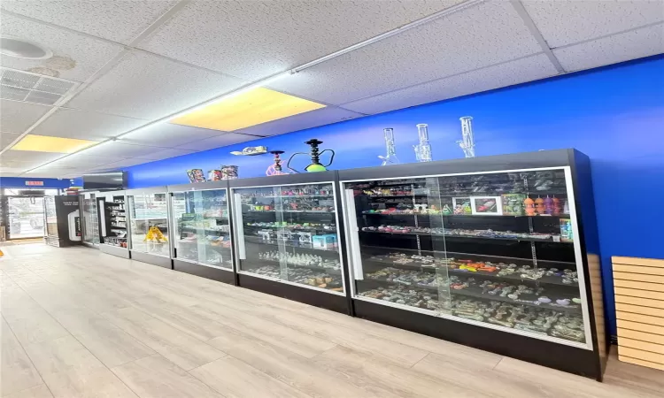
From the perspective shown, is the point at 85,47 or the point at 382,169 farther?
the point at 382,169

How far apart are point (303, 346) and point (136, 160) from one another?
237 inches

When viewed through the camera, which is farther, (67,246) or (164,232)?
(67,246)

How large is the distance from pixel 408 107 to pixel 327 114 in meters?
0.88

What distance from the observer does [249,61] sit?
2.15 meters

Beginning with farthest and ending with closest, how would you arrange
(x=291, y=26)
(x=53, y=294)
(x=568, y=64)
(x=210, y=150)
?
(x=210, y=150) > (x=53, y=294) > (x=568, y=64) > (x=291, y=26)

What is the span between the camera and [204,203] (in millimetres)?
5352

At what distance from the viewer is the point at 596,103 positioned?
7.73 feet

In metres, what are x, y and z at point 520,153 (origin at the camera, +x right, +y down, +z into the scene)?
(1.22, -0.30, 2.08)

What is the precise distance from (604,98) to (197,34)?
2775 millimetres

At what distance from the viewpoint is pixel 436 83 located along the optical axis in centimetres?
265

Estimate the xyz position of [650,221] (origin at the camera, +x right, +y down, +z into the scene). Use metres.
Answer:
(2.20, 0.16, 2.21)

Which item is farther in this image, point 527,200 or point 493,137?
point 493,137

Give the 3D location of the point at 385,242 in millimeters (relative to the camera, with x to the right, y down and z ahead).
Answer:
(556, 455, 3328)

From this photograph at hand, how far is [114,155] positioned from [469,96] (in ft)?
19.5

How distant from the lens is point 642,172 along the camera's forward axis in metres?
2.22

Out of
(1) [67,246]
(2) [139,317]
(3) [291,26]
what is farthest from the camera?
(1) [67,246]

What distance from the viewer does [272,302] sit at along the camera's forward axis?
361cm

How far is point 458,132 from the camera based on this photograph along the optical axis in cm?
304

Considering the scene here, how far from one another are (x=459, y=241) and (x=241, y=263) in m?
2.81

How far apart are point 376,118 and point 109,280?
15.4ft

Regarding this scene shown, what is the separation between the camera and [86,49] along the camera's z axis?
6.13 feet

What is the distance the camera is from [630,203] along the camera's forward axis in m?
2.28
